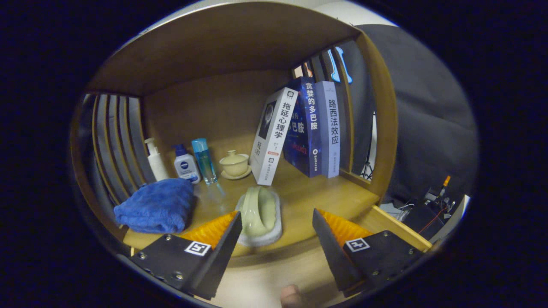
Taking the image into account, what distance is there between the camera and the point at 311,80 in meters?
0.26

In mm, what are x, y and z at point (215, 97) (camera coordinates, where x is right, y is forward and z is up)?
(-191, 367, 219)

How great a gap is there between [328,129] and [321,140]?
0.129ft

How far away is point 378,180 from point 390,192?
110.7 centimetres

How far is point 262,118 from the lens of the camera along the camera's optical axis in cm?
39.4

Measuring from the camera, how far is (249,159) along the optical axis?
1.454 ft

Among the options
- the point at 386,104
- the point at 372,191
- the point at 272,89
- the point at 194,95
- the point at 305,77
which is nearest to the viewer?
the point at 386,104

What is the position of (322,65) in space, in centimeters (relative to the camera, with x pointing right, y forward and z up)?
(10.9, 24.8, 25.7)

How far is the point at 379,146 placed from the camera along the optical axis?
196 millimetres

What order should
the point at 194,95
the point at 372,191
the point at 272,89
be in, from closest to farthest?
the point at 372,191
the point at 194,95
the point at 272,89

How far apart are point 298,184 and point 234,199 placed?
0.485ft

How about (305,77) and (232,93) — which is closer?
(305,77)

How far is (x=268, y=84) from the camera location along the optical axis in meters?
0.41

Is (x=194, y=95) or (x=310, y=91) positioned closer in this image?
(x=310, y=91)

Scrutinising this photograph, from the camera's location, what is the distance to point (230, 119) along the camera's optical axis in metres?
0.40

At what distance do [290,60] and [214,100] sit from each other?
0.27 metres

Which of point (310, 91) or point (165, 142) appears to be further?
point (165, 142)

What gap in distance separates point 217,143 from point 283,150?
21.9 cm

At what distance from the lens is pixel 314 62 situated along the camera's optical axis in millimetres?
276

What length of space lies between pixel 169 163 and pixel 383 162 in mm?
569

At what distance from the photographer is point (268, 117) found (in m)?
0.34

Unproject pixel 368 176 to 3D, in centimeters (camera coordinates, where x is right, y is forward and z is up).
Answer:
(84.3, 108.6, -17.7)

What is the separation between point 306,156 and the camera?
1.069 feet
